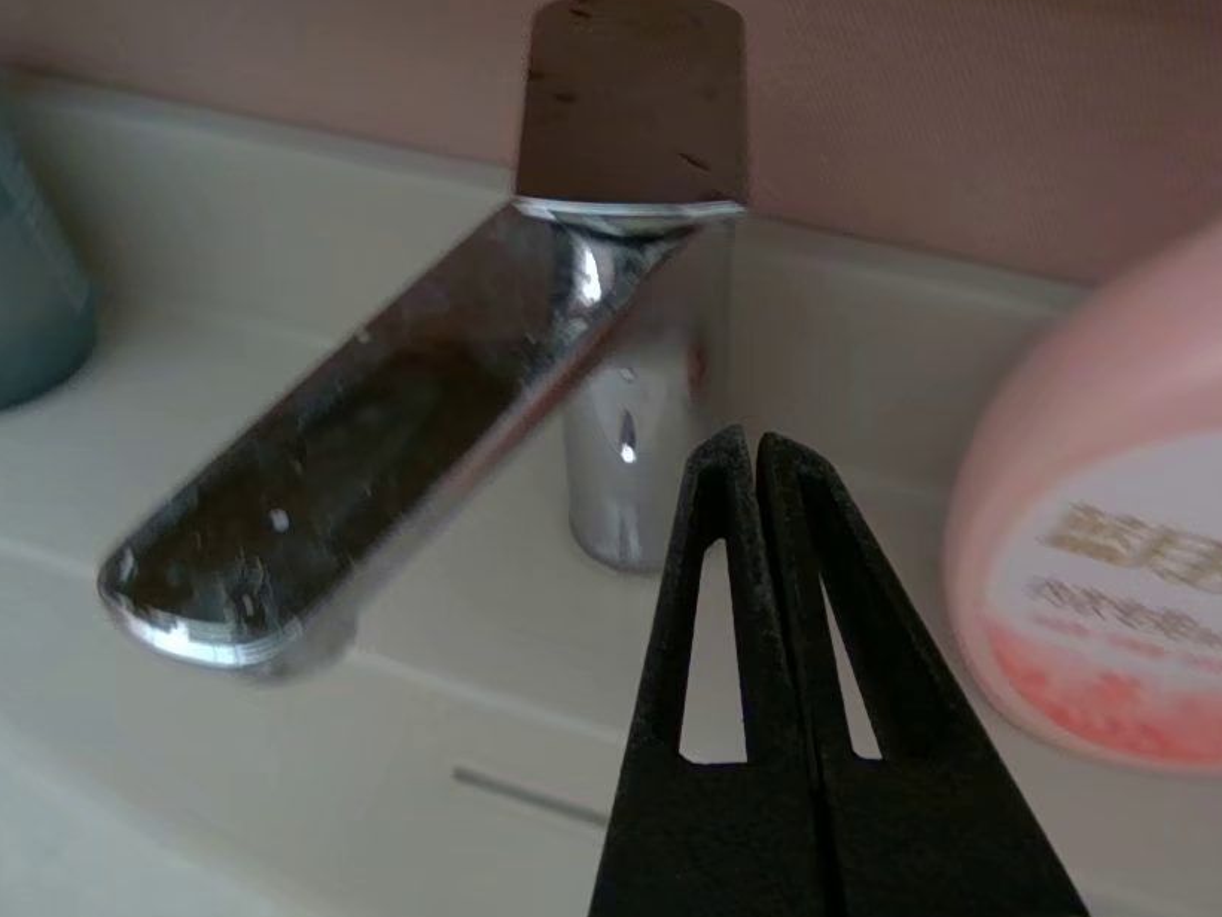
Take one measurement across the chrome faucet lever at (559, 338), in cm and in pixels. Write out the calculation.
Physical size ≈ 13.0 cm
Opposite edges: (299, 668), (743, 106)
Apparent size = √((743 − 299)² + (668 − 106)²) = 716 px
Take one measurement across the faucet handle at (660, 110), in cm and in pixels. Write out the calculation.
Physical size ≈ 4.2 cm
Opposite edges: (524, 110), (744, 110)
Apparent size = 744 − 524 = 220 px
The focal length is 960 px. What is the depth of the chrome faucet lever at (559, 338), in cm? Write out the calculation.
Depth = focal length × physical size ÷ apparent size = 960 × 13.0 ÷ 716 = 17.4 cm
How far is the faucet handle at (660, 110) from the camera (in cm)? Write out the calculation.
Depth = focal length × physical size ÷ apparent size = 960 × 4.2 ÷ 220 = 18.3 cm
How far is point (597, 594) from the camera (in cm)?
28.6
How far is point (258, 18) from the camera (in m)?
0.29
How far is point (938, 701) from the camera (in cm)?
8.7
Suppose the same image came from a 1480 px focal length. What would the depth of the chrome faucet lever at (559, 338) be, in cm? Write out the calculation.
Depth = focal length × physical size ÷ apparent size = 1480 × 13.0 ÷ 716 = 26.9 cm
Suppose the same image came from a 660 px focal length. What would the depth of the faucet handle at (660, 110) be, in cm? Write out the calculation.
Depth = focal length × physical size ÷ apparent size = 660 × 4.2 ÷ 220 = 12.6 cm
